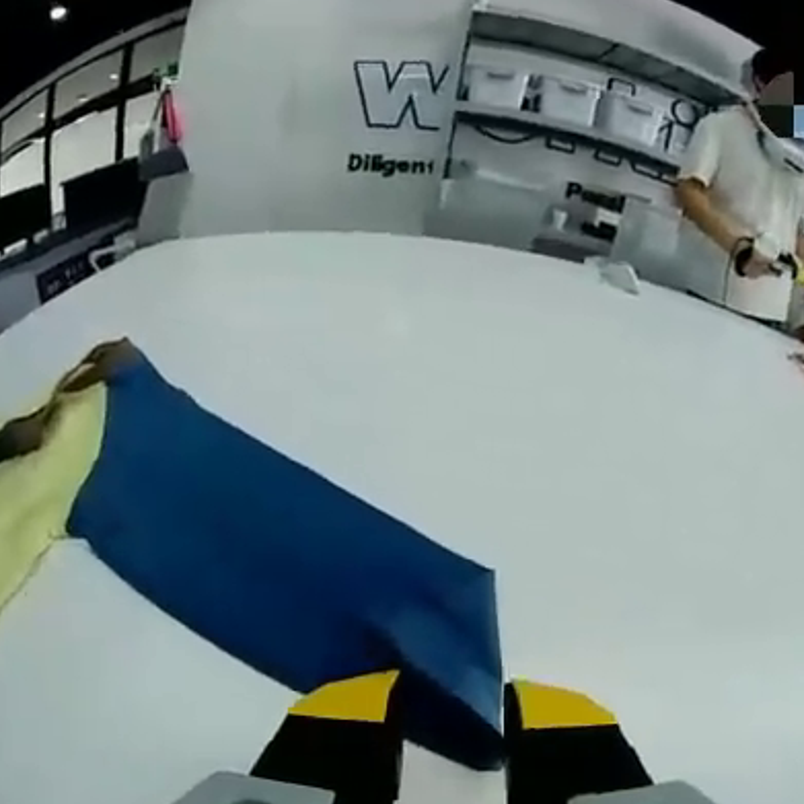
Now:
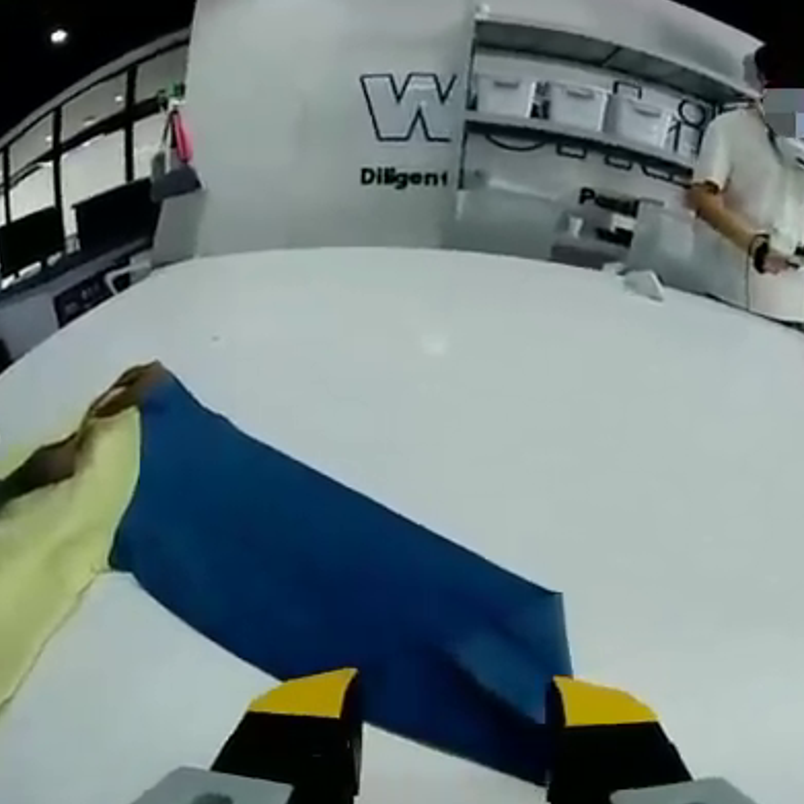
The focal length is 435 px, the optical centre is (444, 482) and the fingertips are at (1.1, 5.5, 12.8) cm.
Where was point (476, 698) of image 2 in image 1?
[409, 677]
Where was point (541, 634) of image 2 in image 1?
[473, 611]
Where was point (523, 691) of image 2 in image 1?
[455, 672]
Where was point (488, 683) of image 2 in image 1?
[420, 663]
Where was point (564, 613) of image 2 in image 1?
[495, 590]
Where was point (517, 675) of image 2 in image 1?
[449, 655]
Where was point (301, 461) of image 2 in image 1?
[257, 438]
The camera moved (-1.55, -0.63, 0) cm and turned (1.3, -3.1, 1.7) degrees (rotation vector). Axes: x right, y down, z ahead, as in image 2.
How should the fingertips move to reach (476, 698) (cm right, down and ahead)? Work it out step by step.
Same point in image 1: (409, 677)
Lens distortion: too large to triangulate
Estimated depth: about 16.5 cm
Right of the camera: about 1.3 cm
Down from the camera: about 9.0 cm
From the fingertips = (right, down, depth) - fingertips = (1.3, 9.0, 16.5) - (1.1, 5.5, 12.8) = (0.2, 3.5, 3.7) cm
Would the fingertips close on that exact spot? no
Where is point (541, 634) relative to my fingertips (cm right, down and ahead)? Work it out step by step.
Same point in image 1: (473, 611)
Lens distortion: too large to triangulate
Estimated depth: about 18.7 cm
Right of the camera: about 4.4 cm
Down from the camera: about 7.0 cm
From the fingertips = (right, down, depth) - fingertips = (4.4, 7.0, 18.7) - (1.1, 5.5, 12.8) = (3.3, 1.5, 5.9) cm
Would the fingertips close on that exact spot? no
